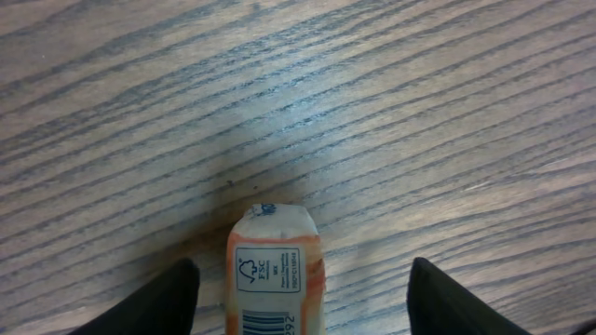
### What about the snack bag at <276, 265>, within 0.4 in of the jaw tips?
no

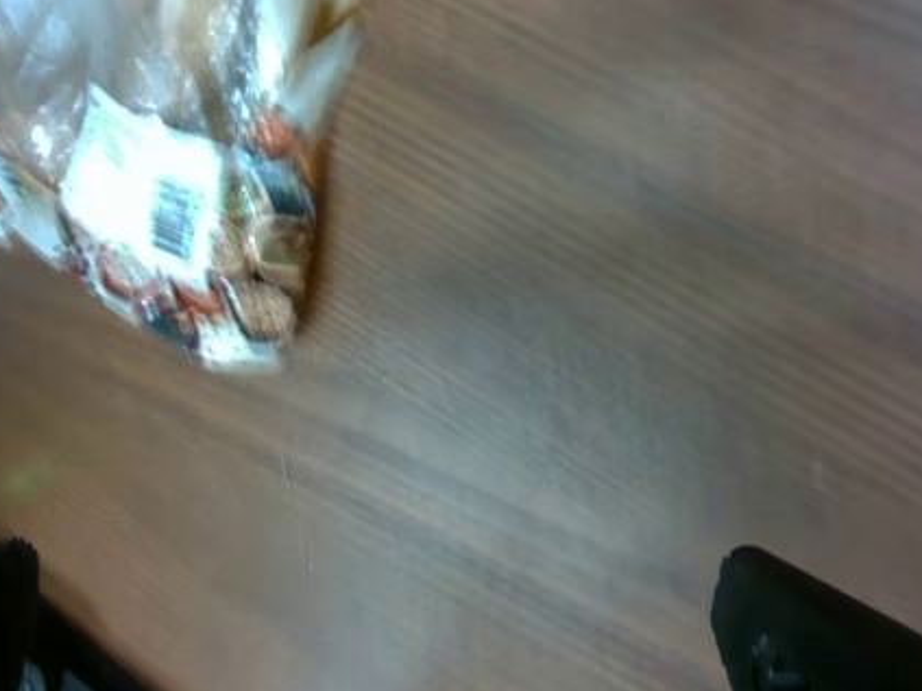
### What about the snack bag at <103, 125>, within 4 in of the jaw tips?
no

